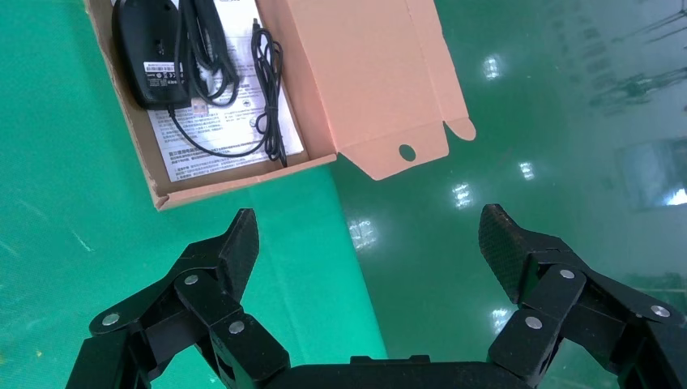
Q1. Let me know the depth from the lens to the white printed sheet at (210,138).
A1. The camera sees the white printed sheet at (210,138) at a depth of 35.5 cm.

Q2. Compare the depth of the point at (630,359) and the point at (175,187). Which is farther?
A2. Comparing the point at (630,359) with the point at (175,187), the object at greater depth is the point at (175,187).

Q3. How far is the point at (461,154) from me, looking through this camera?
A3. Seen from the camera, the point at (461,154) lies at a depth of 60.3 cm.

